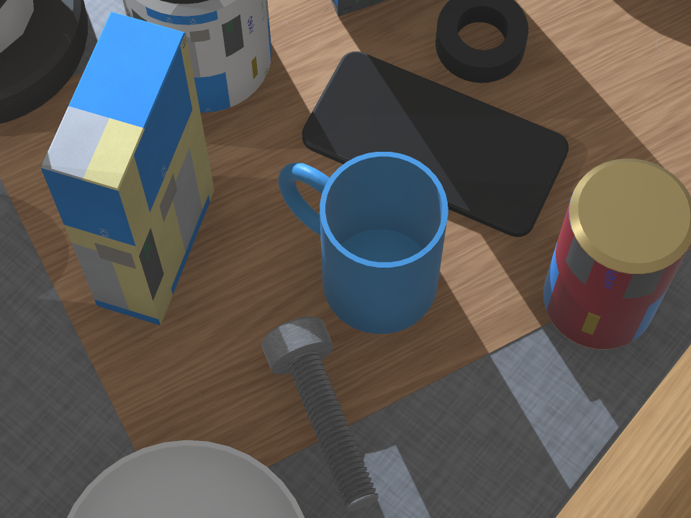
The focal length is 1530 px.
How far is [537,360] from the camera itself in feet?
2.92

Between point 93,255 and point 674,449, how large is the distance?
108.2cm

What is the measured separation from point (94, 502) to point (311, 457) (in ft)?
0.41

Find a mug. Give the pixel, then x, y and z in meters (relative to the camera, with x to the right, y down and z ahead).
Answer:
(376, 228), at (0.018, -0.018, 0.915)

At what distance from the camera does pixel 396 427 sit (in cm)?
87.2

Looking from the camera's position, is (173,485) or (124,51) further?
(173,485)

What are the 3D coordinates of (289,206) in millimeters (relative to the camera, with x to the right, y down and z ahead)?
(-32, -31, 886)

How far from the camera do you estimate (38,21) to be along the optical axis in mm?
937

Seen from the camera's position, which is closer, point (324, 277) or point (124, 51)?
point (124, 51)

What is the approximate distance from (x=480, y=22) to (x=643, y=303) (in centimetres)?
24.4

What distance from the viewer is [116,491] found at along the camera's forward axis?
2.749 ft

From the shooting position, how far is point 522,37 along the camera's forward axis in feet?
3.12

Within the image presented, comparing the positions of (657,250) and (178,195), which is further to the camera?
(178,195)

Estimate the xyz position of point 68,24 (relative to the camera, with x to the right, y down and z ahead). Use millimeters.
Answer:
(-170, -144, 937)

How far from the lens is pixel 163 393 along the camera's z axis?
0.88 meters

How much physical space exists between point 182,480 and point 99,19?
0.31m

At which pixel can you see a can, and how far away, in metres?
[617,252], 0.781 metres

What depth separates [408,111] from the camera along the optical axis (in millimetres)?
943

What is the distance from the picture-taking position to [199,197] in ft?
2.94
